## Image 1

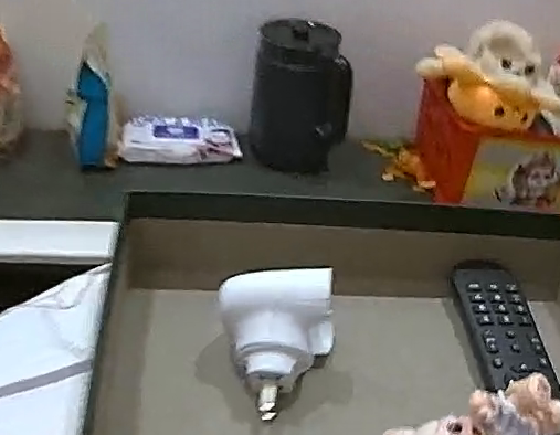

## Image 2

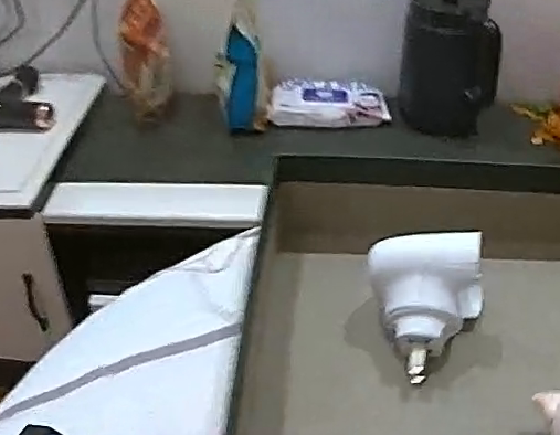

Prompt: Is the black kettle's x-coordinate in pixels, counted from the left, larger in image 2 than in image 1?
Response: yes

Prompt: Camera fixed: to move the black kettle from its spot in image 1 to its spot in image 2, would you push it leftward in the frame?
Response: no

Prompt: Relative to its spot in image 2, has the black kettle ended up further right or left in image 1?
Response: left

